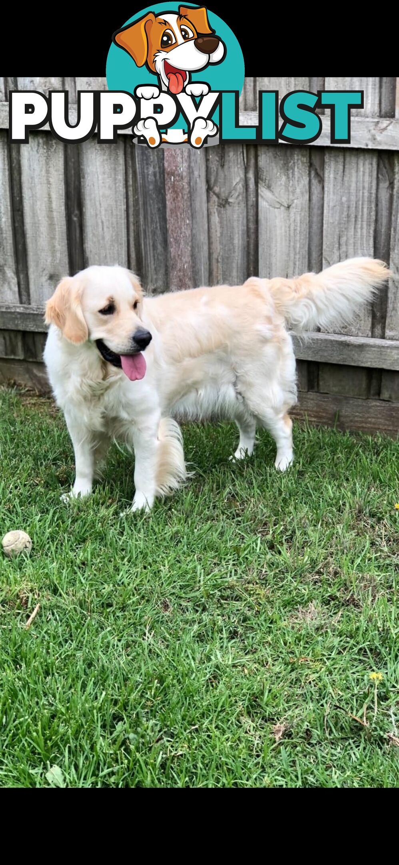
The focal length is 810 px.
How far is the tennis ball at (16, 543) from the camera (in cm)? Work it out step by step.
Edges: (1, 543), (32, 543)
Physical size ≈ 12.3 cm
Size in pixels = 32 − 1 = 31 px
Depth = focal length × physical size / size in pixels = 810 × 12.3 / 31 = 321.4 cm
